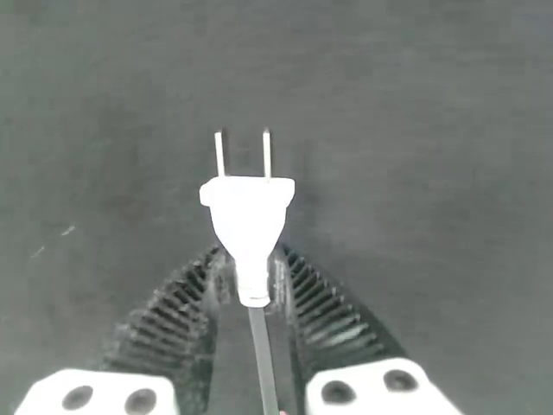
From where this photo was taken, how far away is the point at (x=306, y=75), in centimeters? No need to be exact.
12 cm
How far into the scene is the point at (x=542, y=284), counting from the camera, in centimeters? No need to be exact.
14 cm
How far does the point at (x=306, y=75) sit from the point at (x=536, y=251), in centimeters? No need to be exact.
10 cm
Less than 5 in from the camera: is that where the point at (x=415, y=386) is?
Yes
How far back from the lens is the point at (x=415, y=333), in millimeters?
160 mm
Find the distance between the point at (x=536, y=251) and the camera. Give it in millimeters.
138 mm
